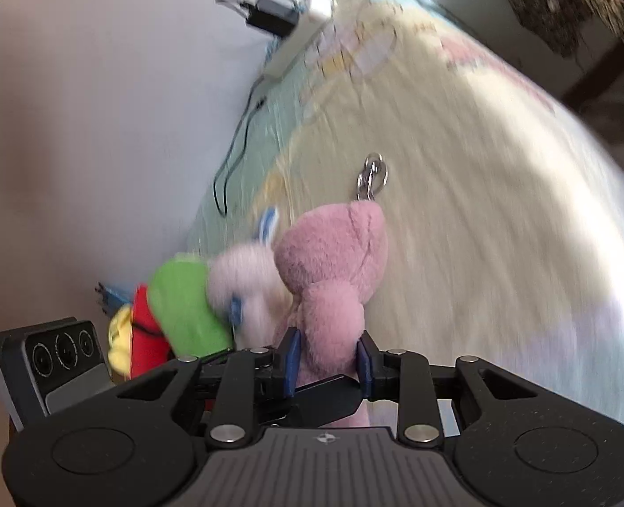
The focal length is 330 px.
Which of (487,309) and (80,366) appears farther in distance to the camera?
(80,366)

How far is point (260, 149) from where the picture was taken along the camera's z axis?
1.566 feet

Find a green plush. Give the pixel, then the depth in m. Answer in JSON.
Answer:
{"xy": [184, 310], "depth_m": 0.287}

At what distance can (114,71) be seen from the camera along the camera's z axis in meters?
0.506

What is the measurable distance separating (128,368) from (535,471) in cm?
40.7

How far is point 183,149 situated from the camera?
27.34 inches

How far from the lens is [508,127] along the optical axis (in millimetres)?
132

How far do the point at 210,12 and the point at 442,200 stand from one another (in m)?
0.570

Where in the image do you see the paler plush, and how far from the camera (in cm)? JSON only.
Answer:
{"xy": [248, 287], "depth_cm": 26.5}

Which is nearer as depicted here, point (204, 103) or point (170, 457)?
point (170, 457)

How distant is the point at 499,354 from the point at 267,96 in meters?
0.549

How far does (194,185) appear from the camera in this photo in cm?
78.3

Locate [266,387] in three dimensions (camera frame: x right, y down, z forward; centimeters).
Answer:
(-1.4, 3.9, 9.1)

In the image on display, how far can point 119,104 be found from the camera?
1.865ft

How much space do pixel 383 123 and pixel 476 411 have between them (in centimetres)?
21.0

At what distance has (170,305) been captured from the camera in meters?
0.288

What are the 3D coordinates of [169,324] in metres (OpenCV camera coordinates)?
(-0.136, 0.067, 0.289)

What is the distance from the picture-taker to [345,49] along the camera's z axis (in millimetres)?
309

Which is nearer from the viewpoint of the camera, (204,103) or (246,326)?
(246,326)
